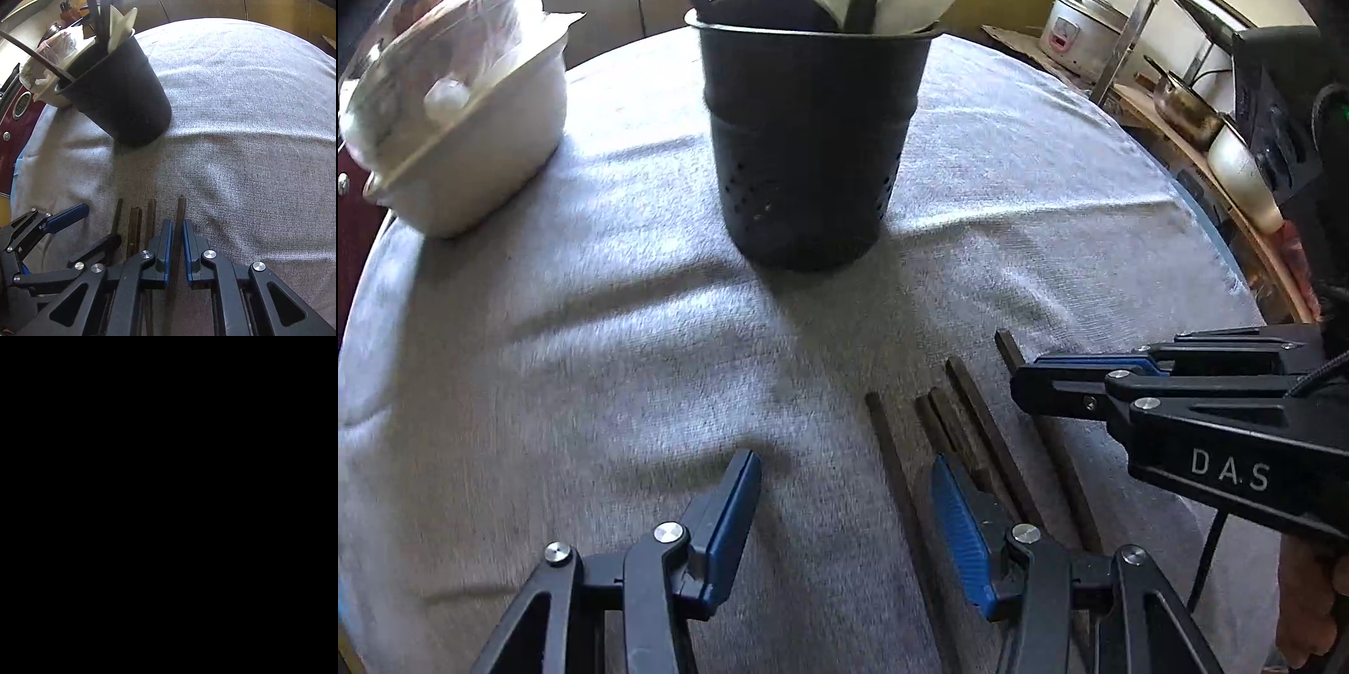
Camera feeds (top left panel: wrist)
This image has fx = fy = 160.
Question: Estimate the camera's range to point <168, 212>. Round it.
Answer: 13 centimetres.

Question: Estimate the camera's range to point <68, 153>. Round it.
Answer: 22 centimetres.

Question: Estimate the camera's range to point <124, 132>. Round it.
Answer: 14 centimetres.

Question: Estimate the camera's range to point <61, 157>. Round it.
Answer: 22 centimetres.

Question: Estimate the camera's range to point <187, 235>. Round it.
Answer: 10 centimetres.

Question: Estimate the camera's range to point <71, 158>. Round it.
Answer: 21 centimetres.

